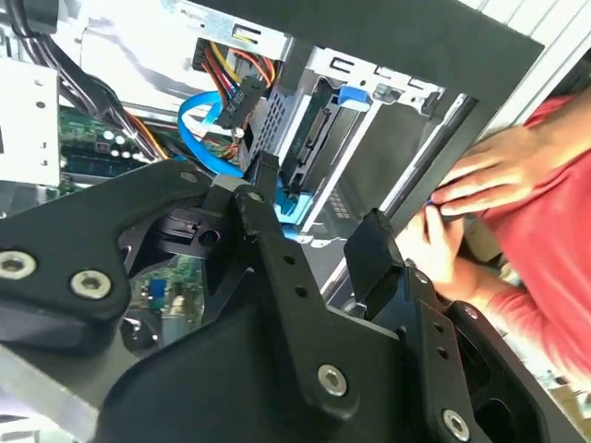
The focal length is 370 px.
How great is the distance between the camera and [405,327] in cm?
9.4

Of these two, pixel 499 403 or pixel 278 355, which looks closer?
pixel 278 355

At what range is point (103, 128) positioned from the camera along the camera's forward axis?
1.041 ft

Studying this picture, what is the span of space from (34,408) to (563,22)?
1.724 feet

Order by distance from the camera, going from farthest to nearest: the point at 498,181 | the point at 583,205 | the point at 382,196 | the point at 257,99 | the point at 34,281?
the point at 583,205 > the point at 498,181 > the point at 382,196 > the point at 257,99 > the point at 34,281

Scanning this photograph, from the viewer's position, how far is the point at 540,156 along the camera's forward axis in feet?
1.527

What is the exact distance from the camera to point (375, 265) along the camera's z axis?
0.448ft

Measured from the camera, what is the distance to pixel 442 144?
221 mm

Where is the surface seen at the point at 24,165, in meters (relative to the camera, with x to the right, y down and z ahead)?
(-0.125, -0.025, 0.168)

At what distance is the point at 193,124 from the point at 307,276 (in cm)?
23.7

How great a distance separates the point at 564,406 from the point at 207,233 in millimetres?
2724

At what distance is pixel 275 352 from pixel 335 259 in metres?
0.237

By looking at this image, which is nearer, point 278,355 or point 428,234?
point 278,355

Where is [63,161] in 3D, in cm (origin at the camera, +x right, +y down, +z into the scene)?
(-19.6, -5.0, 30.9)

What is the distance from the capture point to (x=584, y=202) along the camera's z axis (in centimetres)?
65.8

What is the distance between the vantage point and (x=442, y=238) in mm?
515

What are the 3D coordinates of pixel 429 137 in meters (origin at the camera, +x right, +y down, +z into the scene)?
(0.082, -0.050, 0.221)

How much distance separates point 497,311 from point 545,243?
0.554 feet

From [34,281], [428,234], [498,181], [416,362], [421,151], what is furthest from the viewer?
[428,234]

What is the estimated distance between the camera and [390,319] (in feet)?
0.340

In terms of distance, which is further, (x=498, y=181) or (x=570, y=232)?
(x=570, y=232)

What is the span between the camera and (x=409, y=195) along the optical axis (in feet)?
0.802

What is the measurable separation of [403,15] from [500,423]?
0.505 ft
